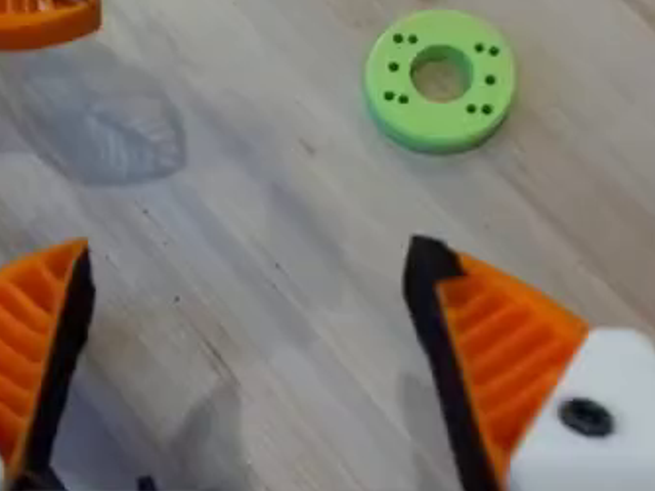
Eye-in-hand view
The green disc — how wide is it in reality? ~3.5 inches
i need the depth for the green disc ~17.2 inches
